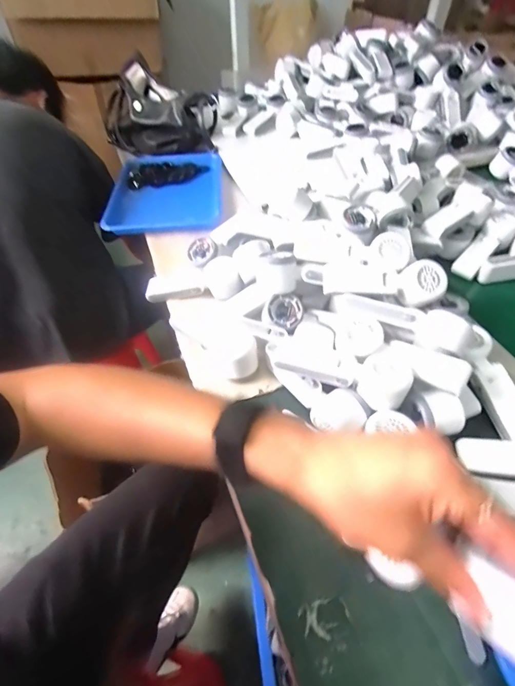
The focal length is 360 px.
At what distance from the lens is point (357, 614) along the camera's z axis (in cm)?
34.6

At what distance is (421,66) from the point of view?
103.9cm

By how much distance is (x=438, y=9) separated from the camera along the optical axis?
49.64 inches

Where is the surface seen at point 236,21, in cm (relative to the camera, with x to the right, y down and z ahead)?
(-6.1, -93.6, 105.8)

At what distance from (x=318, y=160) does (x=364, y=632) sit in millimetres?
927

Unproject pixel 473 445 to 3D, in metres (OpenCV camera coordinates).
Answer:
(0.256, 0.121, 0.431)

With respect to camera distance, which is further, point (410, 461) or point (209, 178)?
point (209, 178)

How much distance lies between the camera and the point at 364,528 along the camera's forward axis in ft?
0.68

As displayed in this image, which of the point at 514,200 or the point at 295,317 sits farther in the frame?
the point at 514,200

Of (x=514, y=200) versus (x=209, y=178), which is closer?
(x=514, y=200)

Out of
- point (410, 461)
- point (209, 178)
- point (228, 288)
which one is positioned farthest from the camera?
point (209, 178)

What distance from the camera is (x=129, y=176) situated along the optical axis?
950mm

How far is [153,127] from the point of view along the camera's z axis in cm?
102.4

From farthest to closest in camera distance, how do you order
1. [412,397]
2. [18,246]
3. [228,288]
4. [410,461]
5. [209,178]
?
1. [209,178]
2. [18,246]
3. [228,288]
4. [412,397]
5. [410,461]

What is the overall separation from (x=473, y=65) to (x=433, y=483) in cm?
139.1

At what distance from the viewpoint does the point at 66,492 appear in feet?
2.37

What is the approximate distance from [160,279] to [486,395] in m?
0.54

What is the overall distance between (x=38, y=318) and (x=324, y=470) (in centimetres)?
88.7

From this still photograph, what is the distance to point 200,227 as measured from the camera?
2.749 feet

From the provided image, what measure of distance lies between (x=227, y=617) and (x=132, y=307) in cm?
88.8

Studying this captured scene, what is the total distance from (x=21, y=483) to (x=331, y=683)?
1.26 metres

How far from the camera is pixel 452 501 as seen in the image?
0.19 metres

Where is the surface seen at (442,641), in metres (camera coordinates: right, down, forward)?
(0.169, 0.272, 0.331)
